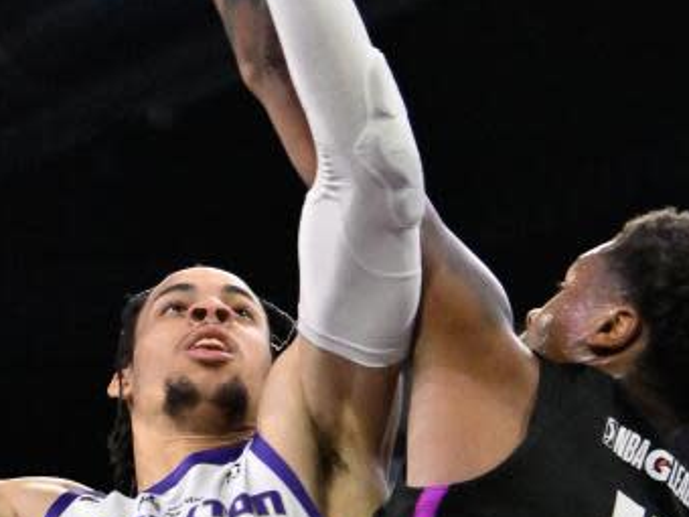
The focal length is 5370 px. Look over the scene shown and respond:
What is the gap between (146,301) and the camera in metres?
7.82

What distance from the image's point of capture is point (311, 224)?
19.1 ft

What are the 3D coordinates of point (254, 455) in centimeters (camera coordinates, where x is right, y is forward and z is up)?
(-12, 692, -25)

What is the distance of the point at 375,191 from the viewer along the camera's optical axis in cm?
569

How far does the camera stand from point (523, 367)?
583 cm

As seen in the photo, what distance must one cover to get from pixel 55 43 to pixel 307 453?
12.9m

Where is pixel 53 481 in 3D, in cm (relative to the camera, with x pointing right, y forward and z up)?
(-42, 768, -32)

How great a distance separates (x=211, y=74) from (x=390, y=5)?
1.75 meters

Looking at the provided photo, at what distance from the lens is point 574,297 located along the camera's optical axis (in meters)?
6.19

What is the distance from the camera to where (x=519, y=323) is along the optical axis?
81.2 ft

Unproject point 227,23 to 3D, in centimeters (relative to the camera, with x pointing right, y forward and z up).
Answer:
(-13, 618, 27)

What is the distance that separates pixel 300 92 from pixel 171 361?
182cm

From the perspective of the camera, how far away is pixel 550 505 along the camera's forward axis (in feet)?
19.0

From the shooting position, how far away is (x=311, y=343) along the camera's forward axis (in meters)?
6.28

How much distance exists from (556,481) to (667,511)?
0.89 ft

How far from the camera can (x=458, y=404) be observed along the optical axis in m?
5.79
